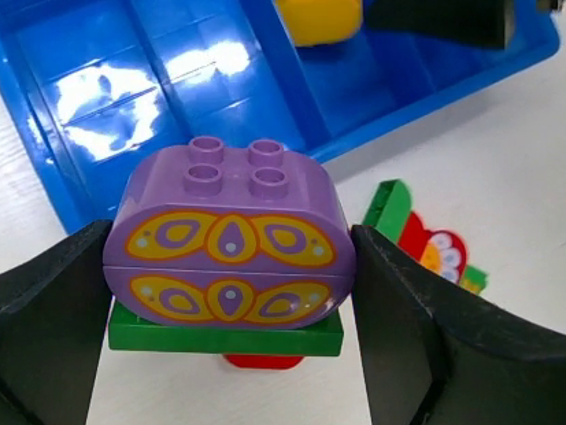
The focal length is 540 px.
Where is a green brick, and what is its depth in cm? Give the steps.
Position in the image: (132, 333)
Opposite edges: (110, 326), (341, 335)
Size in pixels = sqrt((341 - 110)^2 + (335 - 326)^2) = 231 px
True size ≈ 6.1 cm
Distance = focal length * true size / size in pixels = 540 * 6.1 / 231 = 14.3 cm
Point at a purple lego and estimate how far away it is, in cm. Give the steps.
Position in the image: (229, 237)
Opposite edges: (114, 227), (349, 238)
Size in pixels = sqrt((349 - 114)^2 + (238 - 227)^2) = 235 px
True size ≈ 5.6 cm
Distance = focal length * true size / size in pixels = 540 * 5.6 / 235 = 12.9 cm
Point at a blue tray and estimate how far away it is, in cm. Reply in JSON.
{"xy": [132, 36], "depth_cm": 39.3}
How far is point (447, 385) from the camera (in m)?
0.074
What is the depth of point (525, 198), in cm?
44.8
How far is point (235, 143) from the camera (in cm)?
40.2
